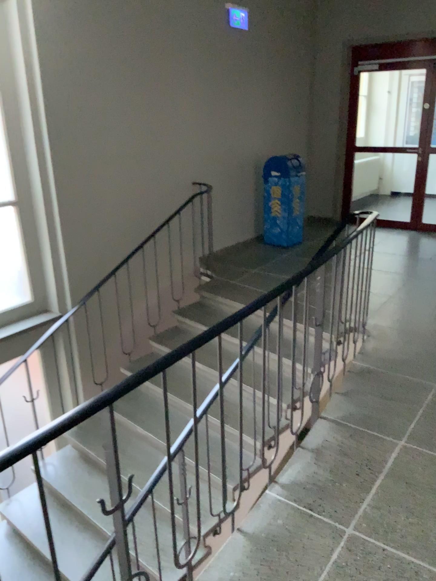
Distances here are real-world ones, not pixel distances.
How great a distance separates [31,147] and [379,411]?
3.11 metres

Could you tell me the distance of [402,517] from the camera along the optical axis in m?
1.99

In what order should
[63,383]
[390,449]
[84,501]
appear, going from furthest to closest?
[63,383], [84,501], [390,449]

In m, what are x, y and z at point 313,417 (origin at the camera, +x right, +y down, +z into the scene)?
(0.52, 0.73, 2.64)

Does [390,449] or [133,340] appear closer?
[390,449]

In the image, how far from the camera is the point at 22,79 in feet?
11.8

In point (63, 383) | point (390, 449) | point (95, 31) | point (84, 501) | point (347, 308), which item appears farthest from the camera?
point (63, 383)

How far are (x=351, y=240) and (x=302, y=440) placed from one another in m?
1.27

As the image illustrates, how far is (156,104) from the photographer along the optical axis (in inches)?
180

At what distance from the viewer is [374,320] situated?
3953 mm

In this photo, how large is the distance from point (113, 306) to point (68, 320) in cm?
46

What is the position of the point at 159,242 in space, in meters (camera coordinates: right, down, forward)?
(-0.58, -0.41, 4.86)

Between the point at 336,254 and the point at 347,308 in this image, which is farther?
the point at 347,308

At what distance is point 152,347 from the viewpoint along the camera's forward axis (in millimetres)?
4465

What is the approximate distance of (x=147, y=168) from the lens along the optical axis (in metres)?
4.64

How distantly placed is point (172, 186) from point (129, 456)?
8.91ft

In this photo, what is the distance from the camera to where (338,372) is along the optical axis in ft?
9.62

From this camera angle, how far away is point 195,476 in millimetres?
2611

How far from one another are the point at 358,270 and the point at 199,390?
1.54m

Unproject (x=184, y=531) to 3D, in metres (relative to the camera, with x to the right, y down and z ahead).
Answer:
(-0.18, 1.37, 2.70)

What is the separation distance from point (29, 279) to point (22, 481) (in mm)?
1592

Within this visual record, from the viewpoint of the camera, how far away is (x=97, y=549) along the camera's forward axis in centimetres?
327

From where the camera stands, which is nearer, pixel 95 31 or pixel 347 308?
pixel 347 308
